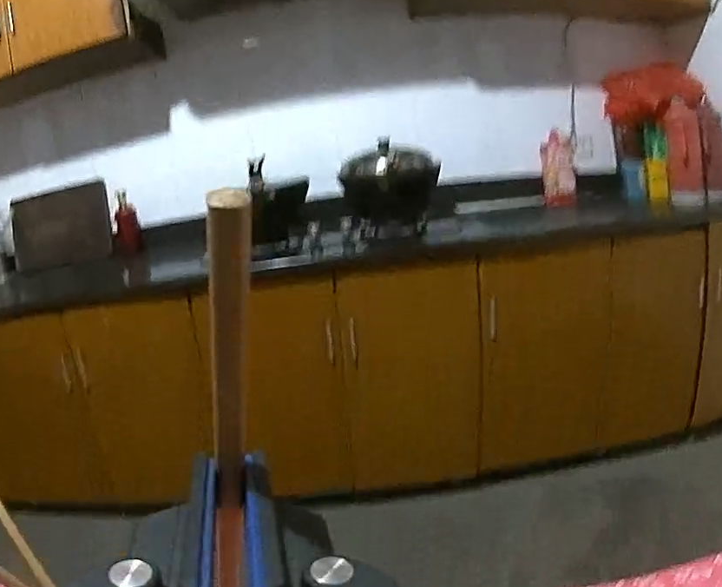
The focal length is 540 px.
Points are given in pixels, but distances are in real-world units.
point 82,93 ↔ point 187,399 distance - 1.2 meters.
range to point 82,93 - 1.7 meters.
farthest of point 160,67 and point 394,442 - Point 160,67.
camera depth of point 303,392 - 1.4 meters.
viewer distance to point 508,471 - 1.6 meters.
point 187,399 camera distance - 1.4 meters.
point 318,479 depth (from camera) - 1.5 meters.
